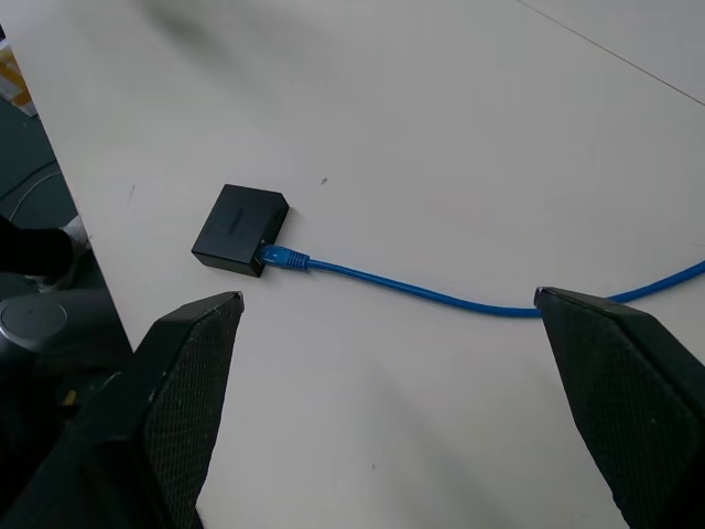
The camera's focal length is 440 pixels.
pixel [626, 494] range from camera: 69 mm
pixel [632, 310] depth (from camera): 77 mm
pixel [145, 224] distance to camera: 313 mm
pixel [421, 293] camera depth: 244 mm
